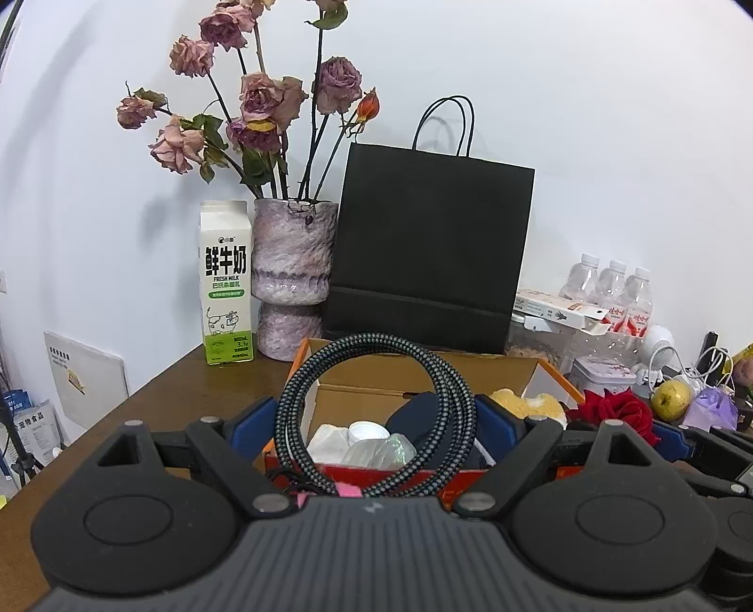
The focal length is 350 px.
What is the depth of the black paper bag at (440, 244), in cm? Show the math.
Physical size ≈ 24.6 cm
Edges: (337, 229), (521, 257)
Size in the image = √((521 − 337)² + (257 − 229)²) = 186 px
Distance = focal length × physical size ÷ size in the image = 350 × 24.6 ÷ 186 = 46.3 cm
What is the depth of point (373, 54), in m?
0.473
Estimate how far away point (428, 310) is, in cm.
47.0
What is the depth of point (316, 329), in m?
0.524
